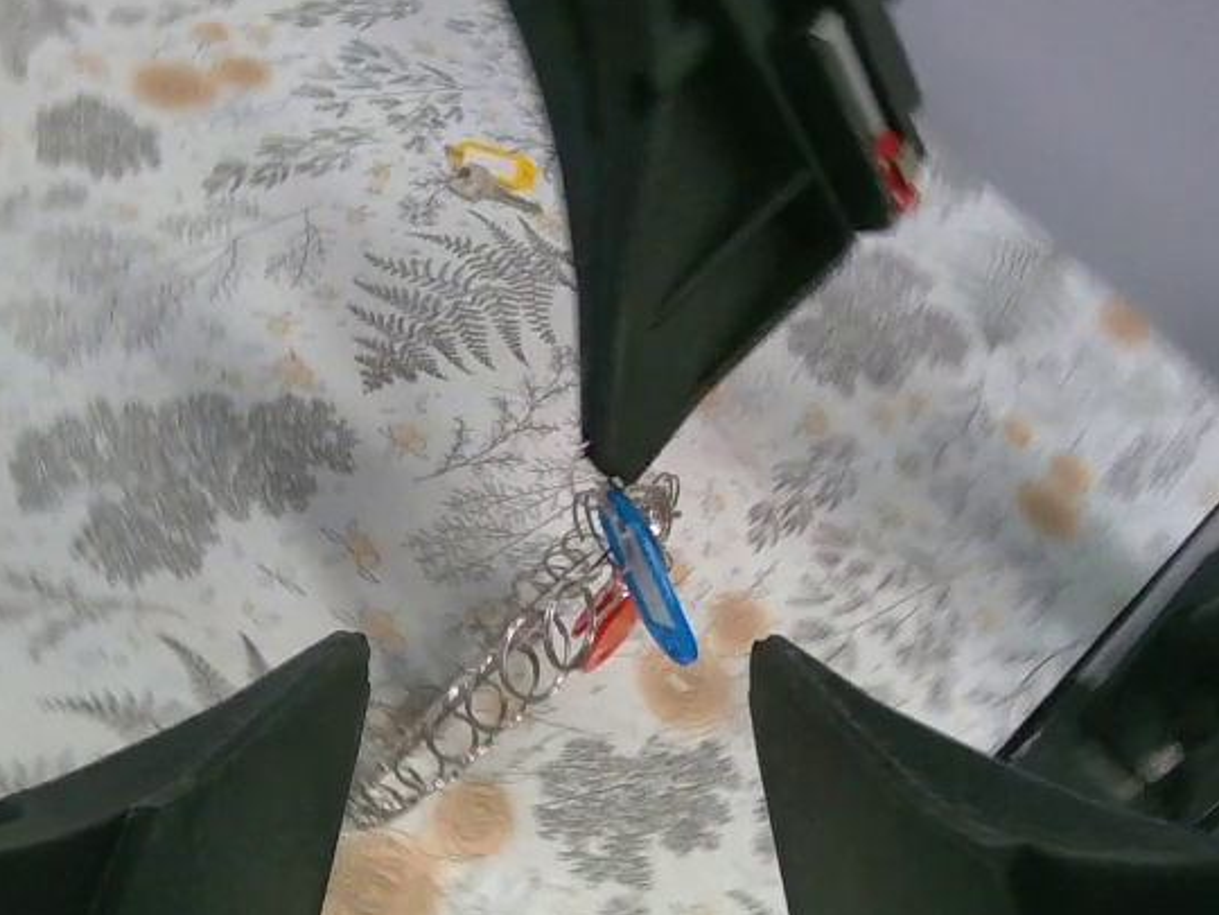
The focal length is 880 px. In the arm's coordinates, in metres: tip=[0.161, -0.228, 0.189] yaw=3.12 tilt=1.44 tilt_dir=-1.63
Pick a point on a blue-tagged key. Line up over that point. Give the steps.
Blue-tagged key: pixel (633, 545)
Spot straight below the gripper: (418, 871)
Error right in the image ≈ 0.028 m
Error up in the image ≈ 0.048 m
Image right, in the arm's axes = (cos(yaw), sin(yaw)) = (cos(3.12), sin(3.12)) = (-1.000, 0.022)
Image up, in the arm's axes = (-sin(yaw), cos(yaw)) = (-0.022, -1.000)
Move = error right × image right + error up × image up = 0.028 × (-1.000, 0.022) + 0.048 × (-0.022, -1.000) = (-0.029, -0.047) m
New position = tip + move = (0.161, -0.228) + (-0.029, -0.047) = (0.132, -0.275) m
Length of the move = √((-0.029)² + (-0.047)²) = 0.055 m
Lined up to begin with (within 0.02 m)? 0.055 ≥ 0.02, so no
